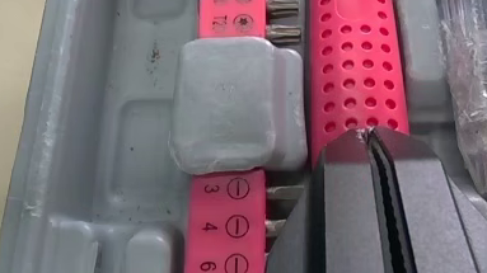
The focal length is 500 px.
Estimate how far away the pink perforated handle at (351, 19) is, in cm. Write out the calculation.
Actual span ~ 2.1 cm
Opposite edges: (309, 23), (394, 16)
Span in pixels = sqrt((394 - 309)**2 + (23 - 16)**2) = 85 px
Distance from the camera = focal length * actual span / span in pixels = 500 * 2.1 / 85 = 12.4 cm
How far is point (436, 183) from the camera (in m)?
0.07
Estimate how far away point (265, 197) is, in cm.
10.7
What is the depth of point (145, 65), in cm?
12.7
